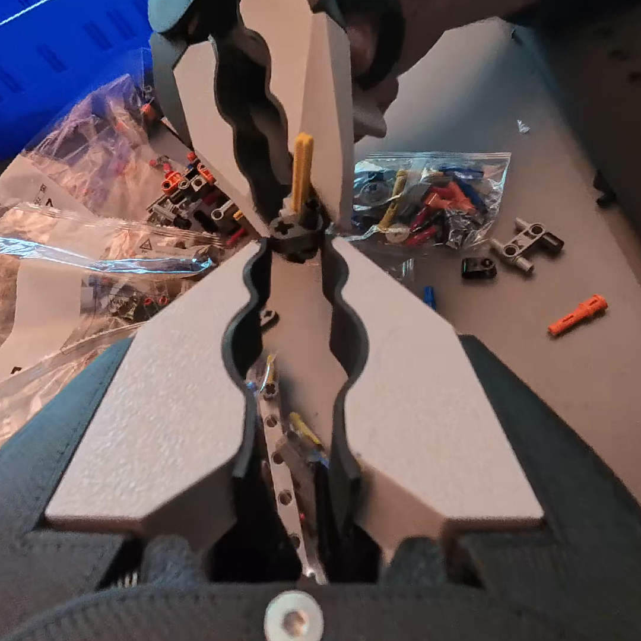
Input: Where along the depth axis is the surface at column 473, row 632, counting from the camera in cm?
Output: 5.1 centimetres or so.
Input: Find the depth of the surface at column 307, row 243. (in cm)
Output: I'd estimate 13.7 centimetres.
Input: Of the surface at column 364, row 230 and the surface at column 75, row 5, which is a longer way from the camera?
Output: The surface at column 75, row 5, I'd say.
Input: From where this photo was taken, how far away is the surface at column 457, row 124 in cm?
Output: Somewhere near 28.1 centimetres.
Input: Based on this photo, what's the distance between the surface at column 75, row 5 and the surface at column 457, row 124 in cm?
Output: Best guess: 29.7 centimetres.
